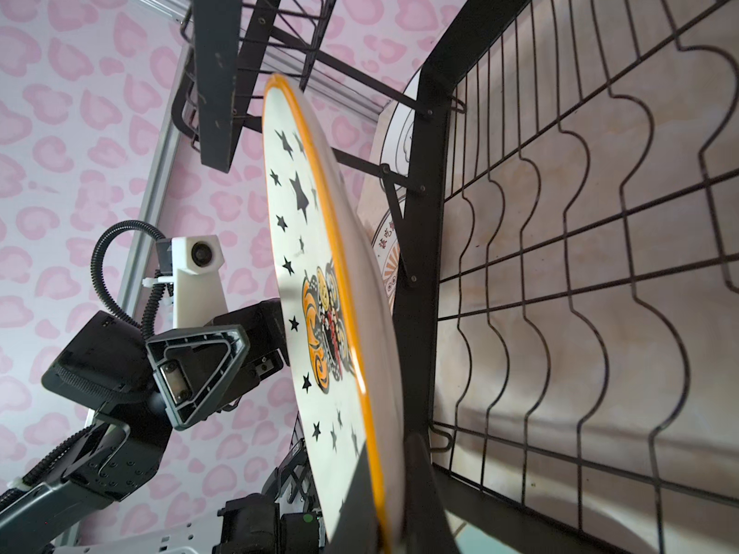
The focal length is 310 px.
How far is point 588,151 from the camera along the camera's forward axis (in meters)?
0.20

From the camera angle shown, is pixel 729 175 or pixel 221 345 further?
pixel 221 345

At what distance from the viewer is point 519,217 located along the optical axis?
238 mm

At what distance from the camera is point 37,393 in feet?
2.04

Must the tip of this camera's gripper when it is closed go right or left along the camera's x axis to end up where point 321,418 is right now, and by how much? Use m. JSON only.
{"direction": "left", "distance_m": 0.030}

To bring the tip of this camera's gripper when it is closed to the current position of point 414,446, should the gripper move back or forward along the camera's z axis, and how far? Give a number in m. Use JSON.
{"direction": "back", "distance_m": 0.019}

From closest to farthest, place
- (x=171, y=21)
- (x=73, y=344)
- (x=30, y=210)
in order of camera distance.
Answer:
1. (x=73, y=344)
2. (x=30, y=210)
3. (x=171, y=21)

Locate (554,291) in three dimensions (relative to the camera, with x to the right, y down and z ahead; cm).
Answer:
(12.4, 0.9, 20.0)

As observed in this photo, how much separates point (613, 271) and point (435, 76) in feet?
1.00

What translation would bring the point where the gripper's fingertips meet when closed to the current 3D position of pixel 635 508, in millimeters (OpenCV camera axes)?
(124, 54, 47)

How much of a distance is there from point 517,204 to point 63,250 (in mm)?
790

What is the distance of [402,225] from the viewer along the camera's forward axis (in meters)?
0.32

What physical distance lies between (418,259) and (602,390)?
18.8 centimetres

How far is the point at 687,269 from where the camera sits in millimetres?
136

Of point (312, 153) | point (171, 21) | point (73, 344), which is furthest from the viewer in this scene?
point (171, 21)

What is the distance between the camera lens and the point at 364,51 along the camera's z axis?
2.011 ft

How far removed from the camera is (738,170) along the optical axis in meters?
0.13

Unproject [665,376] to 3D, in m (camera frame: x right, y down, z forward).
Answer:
(0.143, 0.045, 0.139)

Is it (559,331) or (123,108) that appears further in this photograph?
(123,108)

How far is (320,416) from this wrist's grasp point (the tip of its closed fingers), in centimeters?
8.1

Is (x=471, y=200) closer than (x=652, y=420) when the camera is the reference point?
No

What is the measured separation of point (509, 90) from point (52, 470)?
0.56 meters

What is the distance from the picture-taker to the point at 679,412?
0.13 meters

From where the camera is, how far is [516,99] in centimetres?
27.1

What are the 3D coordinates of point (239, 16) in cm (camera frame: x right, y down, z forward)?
(-5.2, -9.9, 13.0)

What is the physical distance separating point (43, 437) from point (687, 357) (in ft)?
3.10
